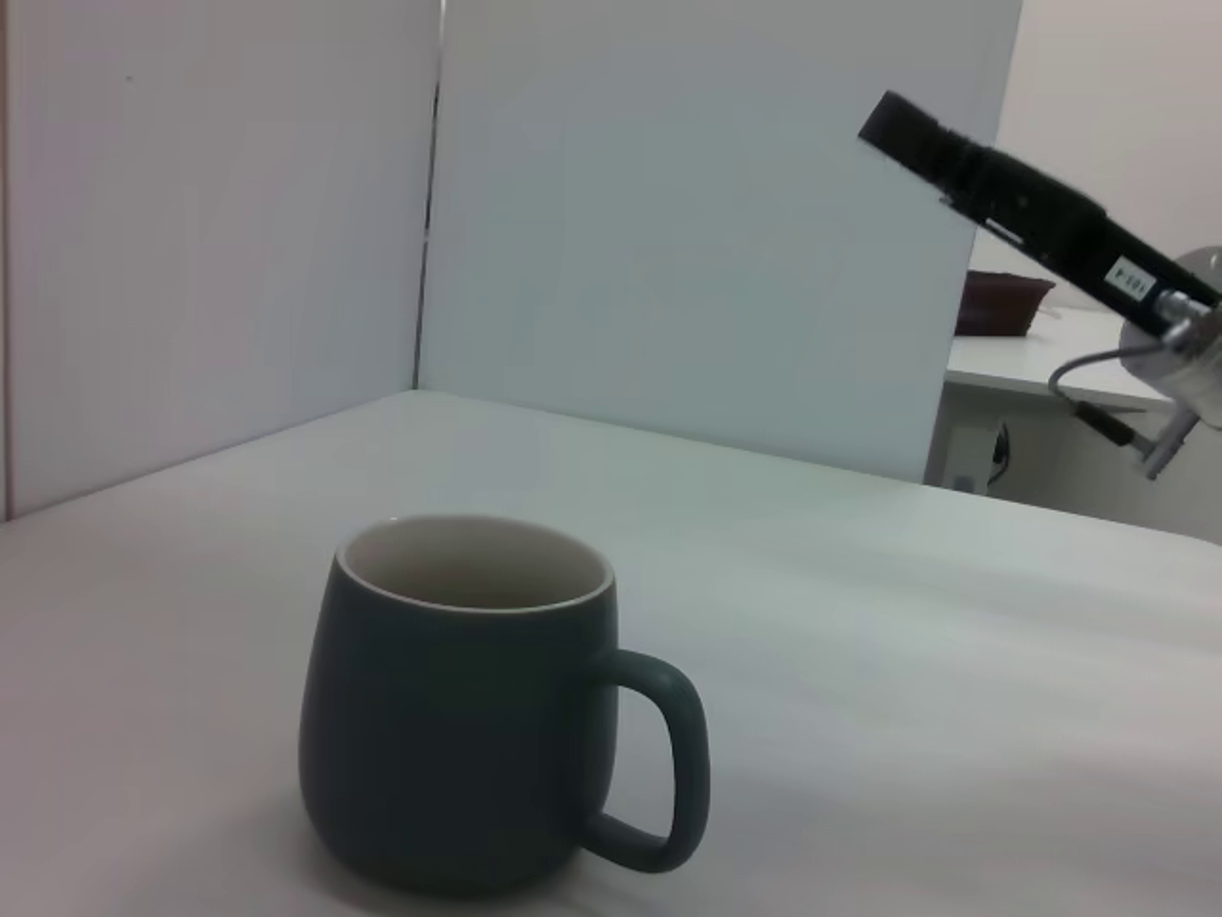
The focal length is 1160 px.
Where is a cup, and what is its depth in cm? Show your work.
Location: (468, 663)
Endpoints: (304, 705), (701, 705)
Size in pixels = 701 − 304 = 397 px
True size ≈ 11.0 cm
Distance from the camera = focal length × true size ÷ size in pixels = 1160 × 11.0 ÷ 397 = 32.1 cm
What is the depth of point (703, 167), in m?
0.828
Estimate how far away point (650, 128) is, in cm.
83.3
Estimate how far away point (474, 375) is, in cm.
91.7
